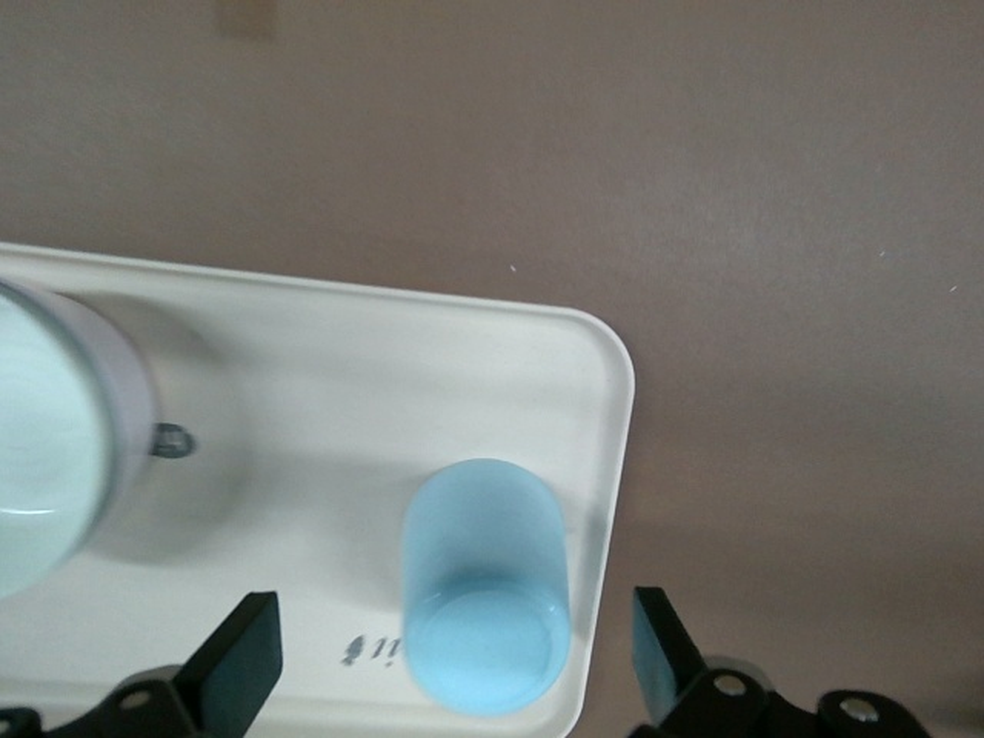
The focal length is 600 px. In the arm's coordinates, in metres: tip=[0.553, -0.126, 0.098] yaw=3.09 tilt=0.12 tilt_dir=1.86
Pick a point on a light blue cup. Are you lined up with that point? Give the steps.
Light blue cup: pixel (486, 614)
Where the gripper would land: (460, 560)
Error right in the image ≈ 0.008 m
Error up in the image ≈ -0.010 m
Image right, in the arm's axes = (cos(yaw), sin(yaw)) = (cos(3.09), sin(3.09)) = (-0.999, 0.052)
Image up, in the arm's axes = (-sin(yaw), cos(yaw)) = (-0.052, -0.999)
Move = error right × image right + error up × image up = 0.008 × (-0.999, 0.052) + (-0.010) × (-0.052, -0.999) = (-0.007, 0.010) m
Target = tip + move = (0.553, -0.126) + (-0.007, 0.010) = (0.546, -0.116) m
Distance to move = √((-0.007)² + 0.010²) = 0.012 m
Lined up (within 0.02 m)? 0.012 < 0.02, so yes
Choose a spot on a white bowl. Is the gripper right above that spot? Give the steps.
White bowl: pixel (77, 391)
Where the gripper would land: (460, 560)
Error right in the image ≈ -0.130 m
Error up in the image ≈ 0.051 m
Image right, in the arm's axes = (cos(yaw), sin(yaw)) = (cos(3.09), sin(3.09)) = (-0.999, 0.052)
Image up, in the arm's axes = (-sin(yaw), cos(yaw)) = (-0.052, -0.999)
Move = error right × image right + error up × image up = -0.130 × (-0.999, 0.052) + 0.051 × (-0.052, -0.999) = (0.127, -0.058) m
Target = tip + move = (0.553, -0.126) + (0.127, -0.058) = (0.680, -0.184) m
Distance to move = √(0.127² + (-0.058)²) = 0.140 m
Lined up (within 0.02 m)? 0.140 ≥ 0.02, so no
